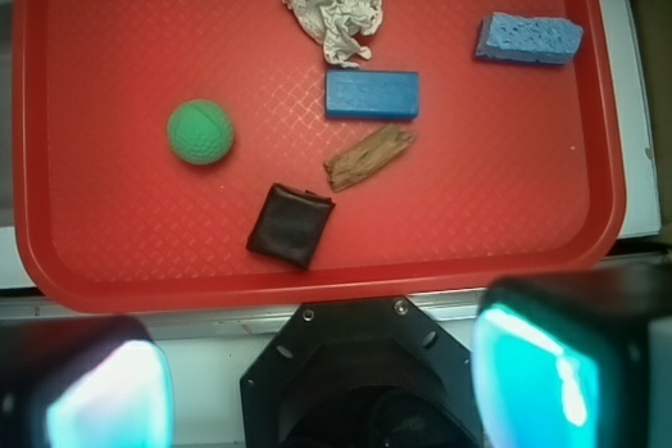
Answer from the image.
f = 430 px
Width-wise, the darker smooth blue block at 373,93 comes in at 0.03 m.
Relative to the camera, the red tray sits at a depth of 0.28 m.
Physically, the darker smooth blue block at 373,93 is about 0.06 m in length.
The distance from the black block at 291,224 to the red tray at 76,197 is 0.15 m.
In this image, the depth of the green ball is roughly 0.26 m.
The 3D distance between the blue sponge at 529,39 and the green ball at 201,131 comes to 0.22 m.
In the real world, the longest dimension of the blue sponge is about 0.07 m.
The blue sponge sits 0.28 m from the camera.
